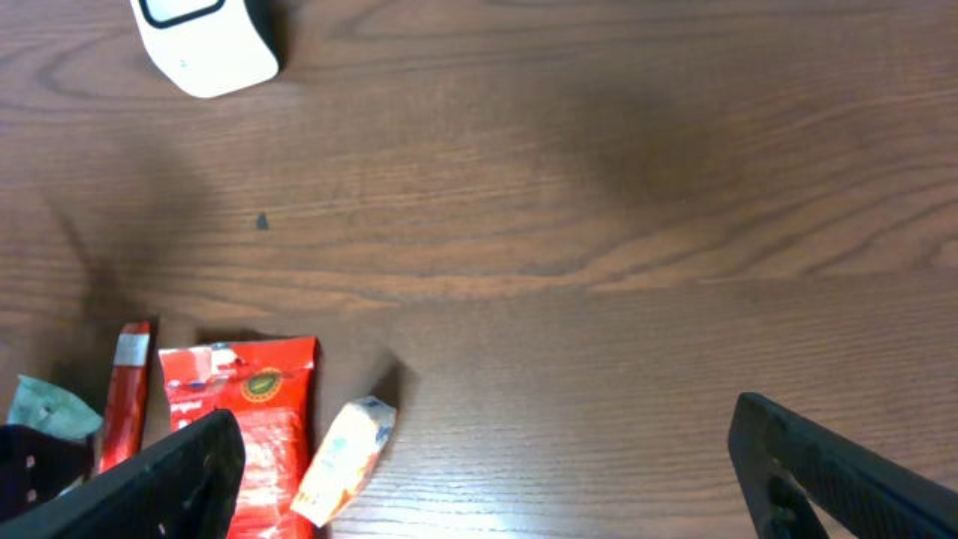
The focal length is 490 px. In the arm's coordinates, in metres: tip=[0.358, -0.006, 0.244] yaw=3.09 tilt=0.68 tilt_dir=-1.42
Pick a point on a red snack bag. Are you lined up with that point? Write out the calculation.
Red snack bag: pixel (241, 376)
Where the gripper would land, going straight down: (533, 403)
Gap right in the image ≈ -0.209 m
Gap up in the image ≈ 0.016 m
Image right, in the arm's axes = (cos(yaw), sin(yaw)) = (cos(3.09), sin(3.09)) = (-0.999, 0.052)
Image up, in the arm's axes = (-sin(yaw), cos(yaw)) = (-0.052, -0.999)
Move = gap right × image right + gap up × image up = -0.209 × (-0.999, 0.052) + 0.016 × (-0.052, -0.999) = (0.208, -0.027) m
Target = tip + move = (0.358, -0.006) + (0.208, -0.027) = (0.566, -0.033) m
Length of the move = √(0.208² + (-0.027)²) = 0.210 m
Lined up (within 0.02 m)? 0.210 ≥ 0.02, so no
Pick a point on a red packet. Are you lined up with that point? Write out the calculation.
Red packet: pixel (127, 381)
Where the gripper would land, going straight down: (533, 403)
Gap right in the image ≈ -0.310 m
Gap up in the image ≈ 0.012 m
Image right, in the arm's axes = (cos(yaw), sin(yaw)) = (cos(3.09), sin(3.09)) = (-0.999, 0.052)
Image up, in the arm's axes = (-sin(yaw), cos(yaw)) = (-0.052, -0.999)
Move = gap right × image right + gap up × image up = -0.310 × (-0.999, 0.052) + 0.012 × (-0.052, -0.999) = (0.309, -0.028) m
Target = tip + move = (0.358, -0.006) + (0.309, -0.028) = (0.667, -0.034) m
Length of the move = √(0.309² + (-0.028)²) = 0.310 m
Lined up (within 0.02 m)? 0.310 ≥ 0.02, so no
